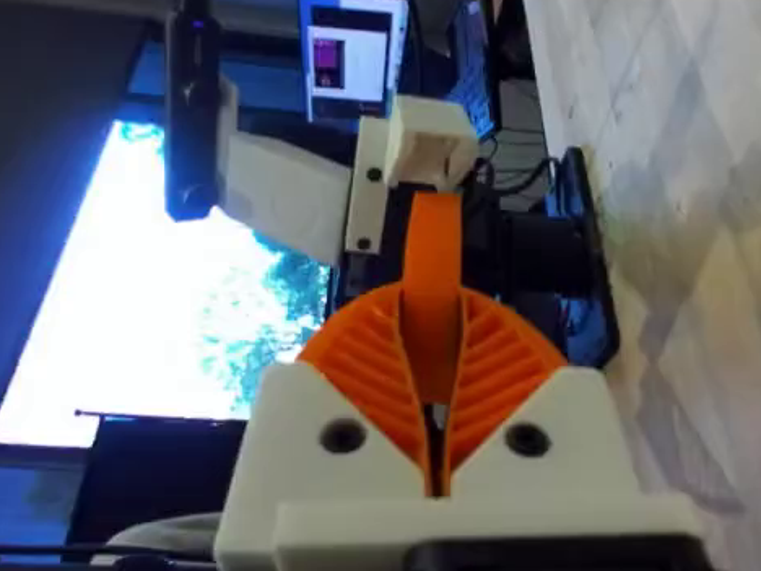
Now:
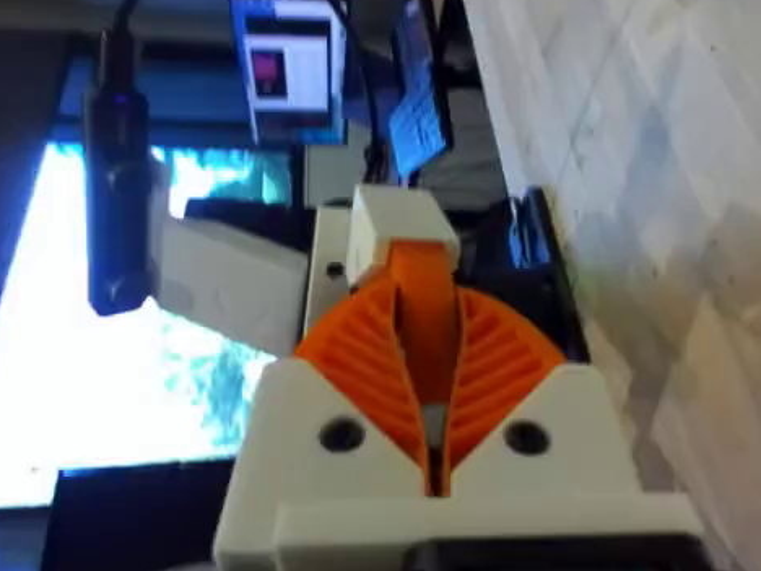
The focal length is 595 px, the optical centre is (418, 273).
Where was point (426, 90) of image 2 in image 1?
[479, 74]
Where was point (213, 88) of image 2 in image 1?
[275, 81]
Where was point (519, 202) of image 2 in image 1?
[558, 163]
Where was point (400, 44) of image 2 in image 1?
[457, 36]
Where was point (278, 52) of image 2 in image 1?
[340, 42]
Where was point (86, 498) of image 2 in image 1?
[125, 445]
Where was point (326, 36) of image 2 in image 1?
[386, 31]
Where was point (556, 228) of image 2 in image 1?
[591, 182]
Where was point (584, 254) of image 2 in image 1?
[615, 200]
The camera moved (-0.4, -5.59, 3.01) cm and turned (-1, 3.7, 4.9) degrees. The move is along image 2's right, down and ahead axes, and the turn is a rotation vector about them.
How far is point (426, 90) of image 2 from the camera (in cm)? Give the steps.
Match in image 1: (479, 74)
Lens distortion: small
Without the rotation = (479, 74) rotated by (1, -3.7, -4.9) degrees = (423, 60)
Disparity in y = 60 − 90 = -30 px
Pixels from centre = 60 − 273 = -213 px
Depth = (focal length × move down − pixels from centre × move ahead) ÷ disparity = (595 × (-5.59) − (-213) × 3.01) ÷ (-30) = (-3326.05 − (-641.13)) ÷ (-30) = -2684.92 ÷ (-30) = 89.5 cm
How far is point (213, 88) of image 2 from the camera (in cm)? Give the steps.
Match in image 1: (275, 81)
Lens distortion: small
Without the rotation = (275, 81) rotated by (1, -3.7, -4.9) degrees = (216, 81)
Disparity in y = 81 − 88 = -7 px, too small to triangulate
Estimated depth ≈ 235.8 cm
